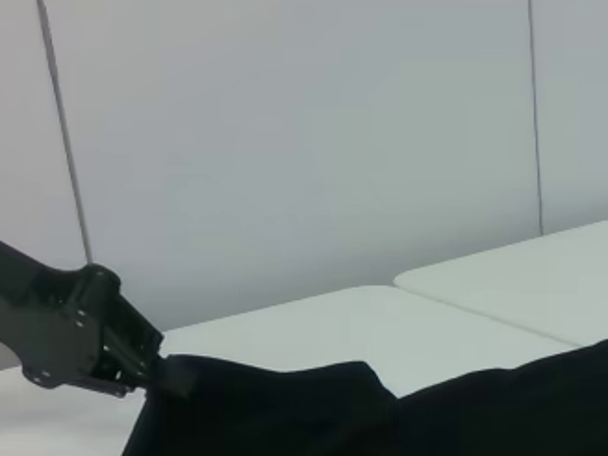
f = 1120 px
Is there a pale wall in view? Yes.
Camera-wise, pixel <479, 58> or pixel <0, 15>, which is closer? Pixel <0, 15>.
Could you tell me how far apart pixel <349, 108> and pixel <167, 397> really are? Report lengths in centimeters. 37 cm.
